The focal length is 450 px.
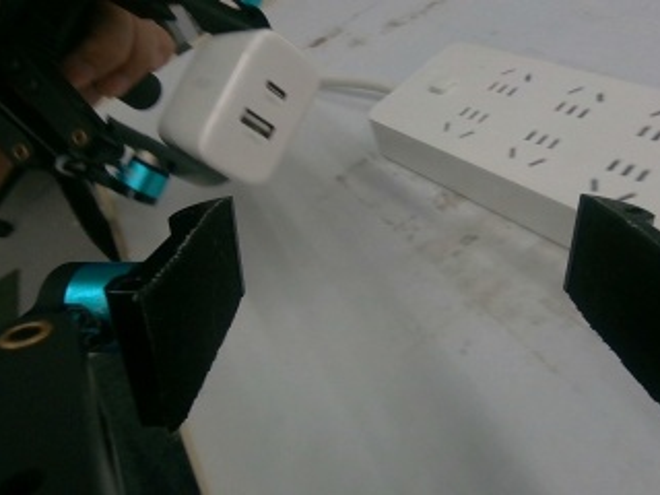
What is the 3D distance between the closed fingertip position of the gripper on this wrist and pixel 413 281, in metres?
0.113

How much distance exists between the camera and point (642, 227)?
84mm

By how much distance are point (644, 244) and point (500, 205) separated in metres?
0.143

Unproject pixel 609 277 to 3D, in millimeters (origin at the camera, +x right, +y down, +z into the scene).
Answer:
(61, 7, 92)

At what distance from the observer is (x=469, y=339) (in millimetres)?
193

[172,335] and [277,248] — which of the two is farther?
[277,248]

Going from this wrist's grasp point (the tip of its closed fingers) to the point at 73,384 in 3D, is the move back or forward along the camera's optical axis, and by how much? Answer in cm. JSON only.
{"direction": "back", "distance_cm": 5.1}

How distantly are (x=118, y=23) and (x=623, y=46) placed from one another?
293mm

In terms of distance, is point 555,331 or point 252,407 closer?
point 555,331

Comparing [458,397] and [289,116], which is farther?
[458,397]

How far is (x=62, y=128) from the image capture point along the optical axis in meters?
0.167

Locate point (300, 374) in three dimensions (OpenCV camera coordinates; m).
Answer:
(-0.014, 0.060, 0.213)

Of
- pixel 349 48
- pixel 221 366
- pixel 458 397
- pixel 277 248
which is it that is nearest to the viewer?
pixel 458 397

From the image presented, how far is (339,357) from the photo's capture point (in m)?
0.211

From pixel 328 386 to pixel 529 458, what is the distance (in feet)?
0.287

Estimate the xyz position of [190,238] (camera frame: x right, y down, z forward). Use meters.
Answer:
(-0.027, -0.002, 0.091)

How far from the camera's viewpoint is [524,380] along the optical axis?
17.4 cm

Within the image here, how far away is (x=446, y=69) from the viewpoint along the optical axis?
271mm

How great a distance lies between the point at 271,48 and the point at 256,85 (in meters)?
0.013

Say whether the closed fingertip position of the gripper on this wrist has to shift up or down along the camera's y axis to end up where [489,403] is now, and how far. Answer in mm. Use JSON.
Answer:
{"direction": "down", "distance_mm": 56}

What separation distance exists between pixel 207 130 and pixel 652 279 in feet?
0.419

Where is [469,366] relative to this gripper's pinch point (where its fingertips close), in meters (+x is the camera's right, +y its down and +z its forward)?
(0.041, 0.044, 0.075)

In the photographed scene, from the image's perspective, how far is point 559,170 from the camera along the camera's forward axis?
195 mm

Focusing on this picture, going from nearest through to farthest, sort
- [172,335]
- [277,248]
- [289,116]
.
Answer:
[172,335] → [289,116] → [277,248]

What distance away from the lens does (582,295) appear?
106mm

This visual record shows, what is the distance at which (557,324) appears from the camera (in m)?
0.183

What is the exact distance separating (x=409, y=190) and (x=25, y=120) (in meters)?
0.180
